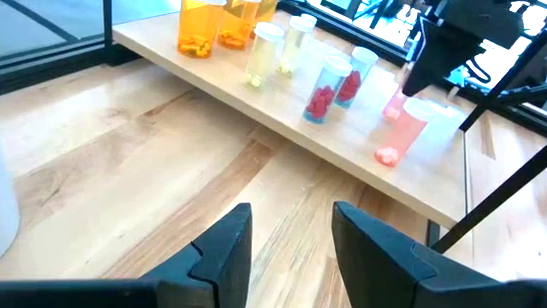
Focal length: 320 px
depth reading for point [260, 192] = 280 mm
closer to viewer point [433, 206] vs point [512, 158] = point [433, 206]
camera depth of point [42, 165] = 230 mm
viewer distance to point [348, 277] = 93 mm
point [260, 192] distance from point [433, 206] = 147 mm
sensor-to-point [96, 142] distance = 263 mm
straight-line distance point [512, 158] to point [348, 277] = 532 mm
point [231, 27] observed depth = 369 mm
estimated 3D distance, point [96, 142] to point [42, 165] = 44 mm
